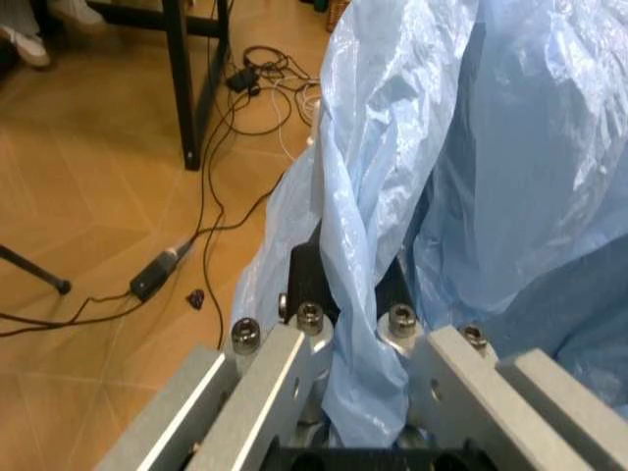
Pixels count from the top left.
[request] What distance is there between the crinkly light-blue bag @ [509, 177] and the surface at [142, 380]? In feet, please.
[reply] Around 3.0 ft, point to point.
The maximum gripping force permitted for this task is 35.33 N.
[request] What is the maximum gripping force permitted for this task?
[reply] 35.33 N
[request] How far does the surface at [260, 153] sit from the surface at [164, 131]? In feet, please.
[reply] Somewhere around 1.4 ft.
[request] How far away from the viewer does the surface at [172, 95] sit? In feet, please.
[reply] The surface at [172, 95] sits about 4.9 ft away.
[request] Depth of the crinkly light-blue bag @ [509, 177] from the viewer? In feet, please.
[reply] The camera is 0.4 ft from the crinkly light-blue bag @ [509, 177].
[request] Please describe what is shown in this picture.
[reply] A metal robotic gripper is holding part of a crinkled light-blue plastic sheet or bag above a wood-toned floor, on which black cables and dark furniture legs are visible.
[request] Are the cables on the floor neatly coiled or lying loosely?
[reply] The cables are lying loosely in a tangled arrangement.
